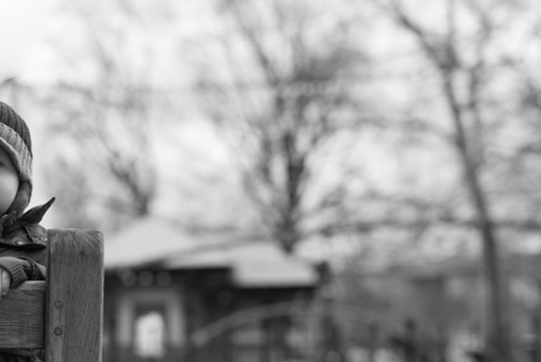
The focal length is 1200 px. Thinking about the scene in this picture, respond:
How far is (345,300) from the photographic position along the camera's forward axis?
39.8 m

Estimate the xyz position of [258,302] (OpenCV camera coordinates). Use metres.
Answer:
(-0.22, 2.21, 21.83)

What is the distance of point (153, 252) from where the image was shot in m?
20.0

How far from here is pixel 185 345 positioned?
55.3 ft

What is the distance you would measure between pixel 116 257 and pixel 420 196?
44.0 feet

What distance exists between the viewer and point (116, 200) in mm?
40829

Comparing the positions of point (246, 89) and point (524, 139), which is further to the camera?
point (246, 89)

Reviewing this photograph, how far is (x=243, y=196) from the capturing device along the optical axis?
125 ft

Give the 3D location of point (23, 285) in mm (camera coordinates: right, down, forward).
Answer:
(-404, 171, 1934)

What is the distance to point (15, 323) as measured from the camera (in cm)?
192

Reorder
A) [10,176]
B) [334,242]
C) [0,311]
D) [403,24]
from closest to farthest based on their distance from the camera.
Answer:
[0,311]
[10,176]
[403,24]
[334,242]

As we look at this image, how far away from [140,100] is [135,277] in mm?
13103

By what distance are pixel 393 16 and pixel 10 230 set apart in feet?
74.4

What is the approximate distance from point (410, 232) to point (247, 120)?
37.3ft

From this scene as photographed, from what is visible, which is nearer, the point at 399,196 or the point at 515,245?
the point at 399,196

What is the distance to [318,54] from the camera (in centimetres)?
3679

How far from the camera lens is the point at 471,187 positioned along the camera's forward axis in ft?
77.2

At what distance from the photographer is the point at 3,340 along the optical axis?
75.4 inches

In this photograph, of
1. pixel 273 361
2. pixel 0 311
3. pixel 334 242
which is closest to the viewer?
pixel 0 311

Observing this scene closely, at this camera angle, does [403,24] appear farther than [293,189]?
No

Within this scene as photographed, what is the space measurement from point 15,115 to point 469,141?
21.8 meters

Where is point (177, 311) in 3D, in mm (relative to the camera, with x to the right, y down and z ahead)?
(-1585, 2227, 20393)

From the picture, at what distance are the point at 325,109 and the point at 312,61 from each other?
1736mm
